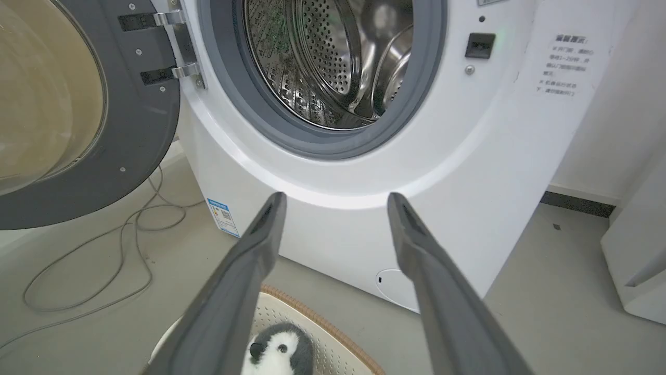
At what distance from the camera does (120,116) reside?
1.216ft

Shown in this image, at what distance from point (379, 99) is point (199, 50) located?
0.445m

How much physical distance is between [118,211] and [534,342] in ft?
3.776

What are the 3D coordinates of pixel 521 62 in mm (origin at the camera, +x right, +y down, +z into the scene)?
(160, -104, 214)

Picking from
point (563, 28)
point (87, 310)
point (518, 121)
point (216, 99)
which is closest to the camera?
point (563, 28)

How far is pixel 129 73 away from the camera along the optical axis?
35.4 cm

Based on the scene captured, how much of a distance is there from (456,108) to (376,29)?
1.416ft

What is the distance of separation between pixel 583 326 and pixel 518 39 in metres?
0.576

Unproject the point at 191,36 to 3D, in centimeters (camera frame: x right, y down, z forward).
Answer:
(-21.6, -22.6, 38.1)

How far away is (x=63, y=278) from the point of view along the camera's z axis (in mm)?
605

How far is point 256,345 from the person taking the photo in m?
0.367

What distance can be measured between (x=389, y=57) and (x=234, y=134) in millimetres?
411

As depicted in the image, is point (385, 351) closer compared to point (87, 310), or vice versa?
point (385, 351)

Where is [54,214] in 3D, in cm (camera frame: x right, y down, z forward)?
(-45.0, 4.7, 39.0)

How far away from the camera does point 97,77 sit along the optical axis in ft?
1.095

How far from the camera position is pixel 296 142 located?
40.6cm

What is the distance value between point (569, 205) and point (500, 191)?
0.662 metres

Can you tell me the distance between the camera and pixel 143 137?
0.403m

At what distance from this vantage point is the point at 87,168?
0.381 metres

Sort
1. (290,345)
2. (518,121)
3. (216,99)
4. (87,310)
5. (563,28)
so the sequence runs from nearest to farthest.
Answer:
(563,28), (518,121), (290,345), (216,99), (87,310)

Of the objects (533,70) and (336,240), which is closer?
(533,70)

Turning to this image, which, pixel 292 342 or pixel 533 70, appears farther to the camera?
pixel 292 342

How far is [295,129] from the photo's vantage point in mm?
428
